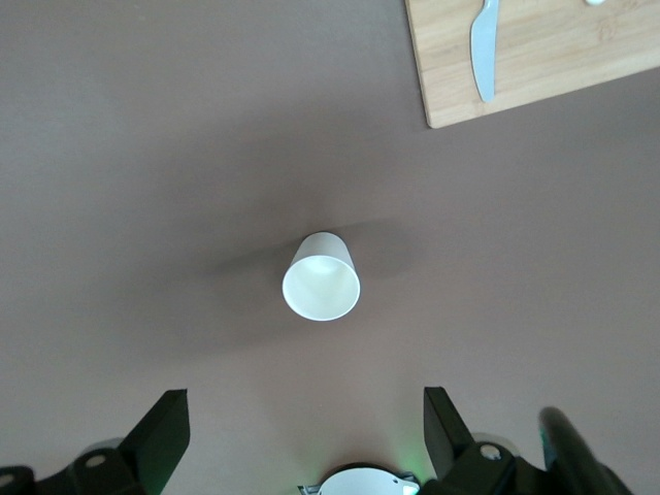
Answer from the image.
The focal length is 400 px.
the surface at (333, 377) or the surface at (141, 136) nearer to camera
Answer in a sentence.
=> Weighing the surface at (333, 377) against the surface at (141, 136) for camera distance, the nearer is the surface at (141, 136).
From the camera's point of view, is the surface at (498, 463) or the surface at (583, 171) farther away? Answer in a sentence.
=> When the surface at (583, 171) and the surface at (498, 463) are compared by camera distance, the farther is the surface at (583, 171).
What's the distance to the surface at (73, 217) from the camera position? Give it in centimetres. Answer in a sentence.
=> Measured from the camera, the surface at (73, 217) is 45.1 cm away.
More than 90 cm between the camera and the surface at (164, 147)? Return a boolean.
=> false
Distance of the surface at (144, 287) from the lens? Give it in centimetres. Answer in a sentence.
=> The range from the camera to the surface at (144, 287) is 49.0 cm.
